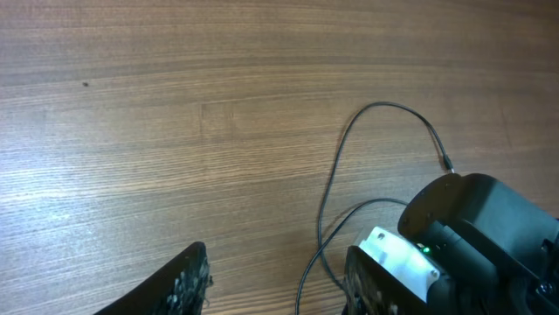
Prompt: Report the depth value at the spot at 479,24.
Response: It's roughly 50 cm from the lens.

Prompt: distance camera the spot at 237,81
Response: The spot at 237,81 sits about 36 cm away.

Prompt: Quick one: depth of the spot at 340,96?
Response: 40 cm from the camera.

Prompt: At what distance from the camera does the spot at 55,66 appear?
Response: 32 cm.

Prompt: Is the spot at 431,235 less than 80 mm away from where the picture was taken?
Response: no

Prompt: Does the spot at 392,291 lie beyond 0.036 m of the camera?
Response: yes

